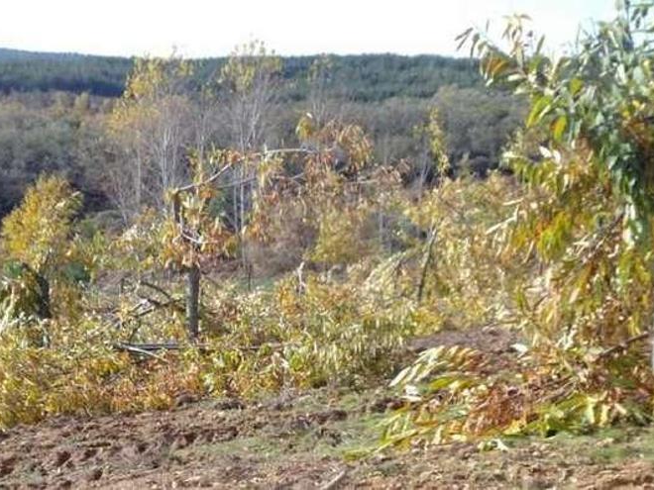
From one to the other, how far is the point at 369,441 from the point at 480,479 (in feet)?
4.06

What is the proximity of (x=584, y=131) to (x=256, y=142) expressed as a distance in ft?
89.0

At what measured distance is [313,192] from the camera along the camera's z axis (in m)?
8.37

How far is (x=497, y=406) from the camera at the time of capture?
14.0ft

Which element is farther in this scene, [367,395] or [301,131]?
[301,131]

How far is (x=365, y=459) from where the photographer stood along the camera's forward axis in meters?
4.25

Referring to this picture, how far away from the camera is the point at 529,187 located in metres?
4.74

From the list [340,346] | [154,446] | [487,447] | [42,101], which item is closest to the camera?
[487,447]

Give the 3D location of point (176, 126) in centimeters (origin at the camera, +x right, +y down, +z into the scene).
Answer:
(-416, -330, 3235)

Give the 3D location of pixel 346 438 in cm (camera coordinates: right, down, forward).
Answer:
(8, 85, 511)

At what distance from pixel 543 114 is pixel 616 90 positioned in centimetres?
27

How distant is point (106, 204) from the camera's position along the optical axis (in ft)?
132

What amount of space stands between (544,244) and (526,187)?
29 cm

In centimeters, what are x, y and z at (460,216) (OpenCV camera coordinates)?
(130, -28, 1140)

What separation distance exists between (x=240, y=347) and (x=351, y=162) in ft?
6.55

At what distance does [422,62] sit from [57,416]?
7300 centimetres

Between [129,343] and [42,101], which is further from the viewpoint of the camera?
[42,101]

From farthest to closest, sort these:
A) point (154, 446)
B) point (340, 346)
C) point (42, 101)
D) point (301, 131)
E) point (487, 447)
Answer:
point (42, 101), point (301, 131), point (340, 346), point (154, 446), point (487, 447)

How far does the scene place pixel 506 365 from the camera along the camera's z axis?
18.0 ft

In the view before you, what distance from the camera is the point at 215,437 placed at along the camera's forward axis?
554 cm

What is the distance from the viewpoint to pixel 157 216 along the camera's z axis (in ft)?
33.6

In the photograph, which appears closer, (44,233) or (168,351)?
(168,351)

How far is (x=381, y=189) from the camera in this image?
1086 centimetres
